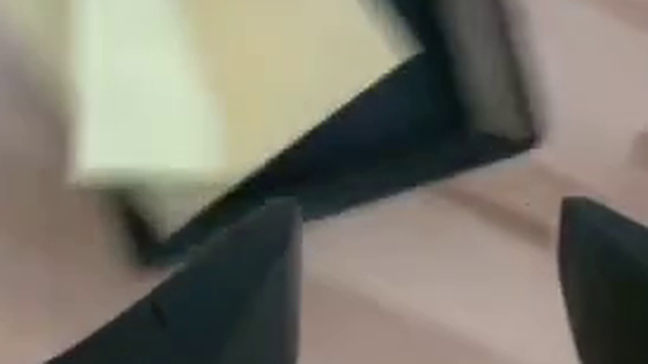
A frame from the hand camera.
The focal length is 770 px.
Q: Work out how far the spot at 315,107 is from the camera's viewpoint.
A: I'd estimate 19.6 centimetres.
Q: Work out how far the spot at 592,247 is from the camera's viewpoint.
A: I'd estimate 9.3 centimetres.
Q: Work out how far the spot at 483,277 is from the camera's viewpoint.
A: I'd estimate 24.4 centimetres.
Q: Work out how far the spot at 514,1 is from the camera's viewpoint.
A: I'd estimate 23.3 centimetres.
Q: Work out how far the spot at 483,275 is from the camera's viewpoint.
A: I'd estimate 24.4 centimetres.
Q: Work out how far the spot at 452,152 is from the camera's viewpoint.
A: I'd estimate 23.6 centimetres.
